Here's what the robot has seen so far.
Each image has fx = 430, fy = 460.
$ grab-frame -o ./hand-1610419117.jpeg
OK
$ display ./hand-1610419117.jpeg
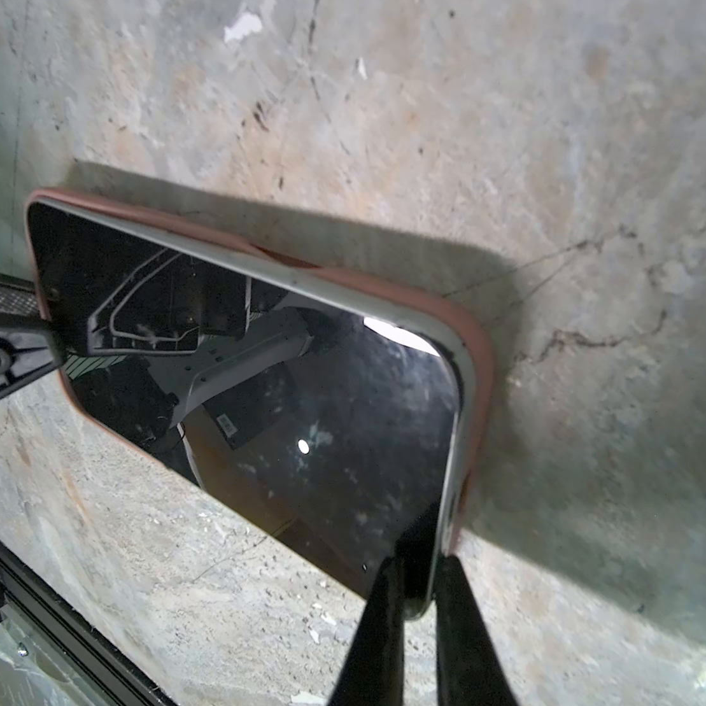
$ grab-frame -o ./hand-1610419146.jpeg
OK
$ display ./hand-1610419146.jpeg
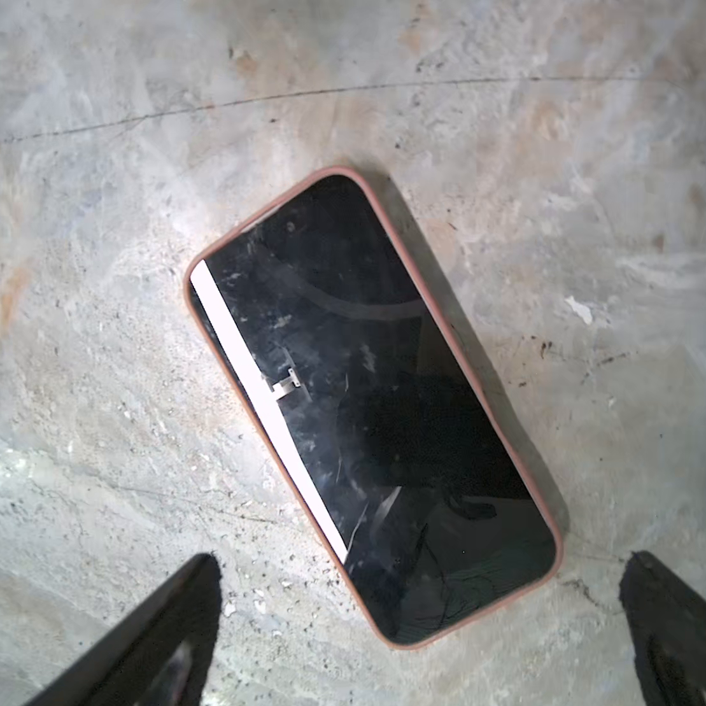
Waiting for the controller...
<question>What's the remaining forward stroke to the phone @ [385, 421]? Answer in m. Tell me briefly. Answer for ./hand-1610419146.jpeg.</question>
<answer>0.058 m more.</answer>
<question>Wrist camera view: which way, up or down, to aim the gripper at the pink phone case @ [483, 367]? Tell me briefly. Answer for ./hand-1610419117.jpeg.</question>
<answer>Up, as the camera sees it.</answer>
